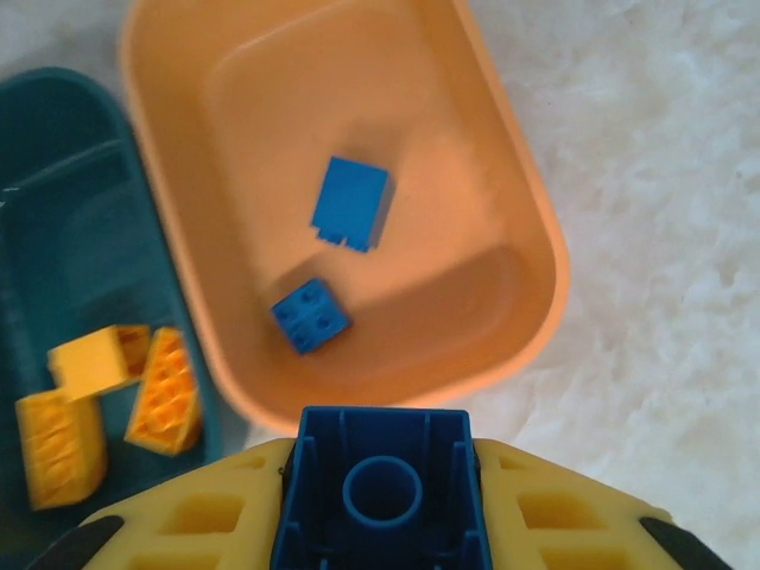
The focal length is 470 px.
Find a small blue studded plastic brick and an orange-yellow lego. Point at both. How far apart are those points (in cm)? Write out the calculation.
Small blue studded plastic brick: at (310, 317), depth ≈ 25.2 cm
Orange-yellow lego: at (62, 432), depth ≈ 26.9 cm
Difference in the image plane ≈ 16.3 cm
Depth difference = 26.9 - 25.2 = 1.7 cm
Straight-line distance = √(difference in the image plane² + depth difference²) = √(16.3² + 1.7²) = 16.4 cm
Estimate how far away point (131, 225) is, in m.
0.293
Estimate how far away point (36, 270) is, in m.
0.301
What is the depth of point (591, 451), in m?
0.247
